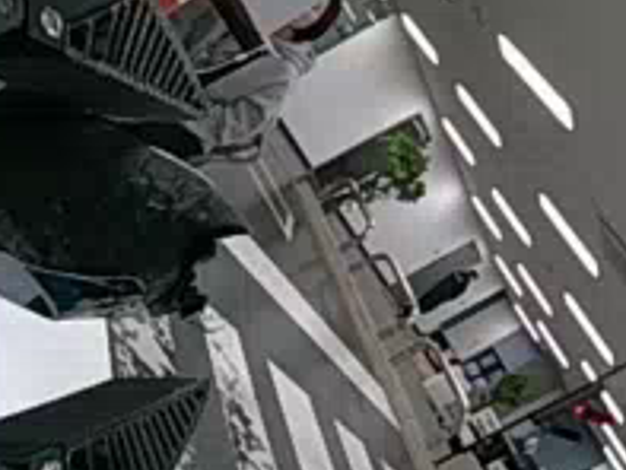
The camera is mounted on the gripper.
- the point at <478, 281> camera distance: 851.5 centimeters.
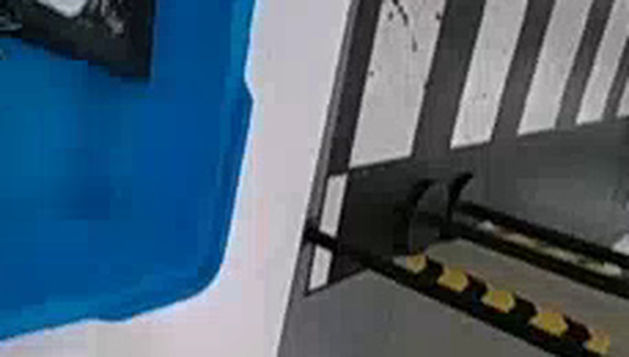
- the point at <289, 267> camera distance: 53.3 centimeters.
